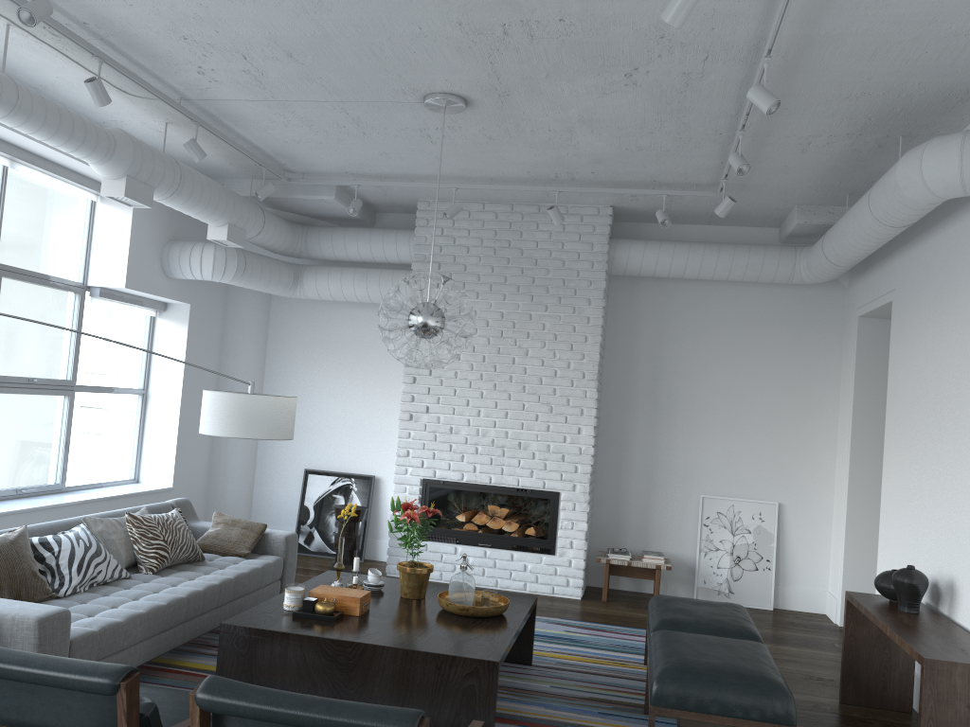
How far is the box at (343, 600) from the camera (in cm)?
427.7
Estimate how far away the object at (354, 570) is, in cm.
482.0
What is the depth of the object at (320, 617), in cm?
411.7
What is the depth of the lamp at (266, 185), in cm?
631.0
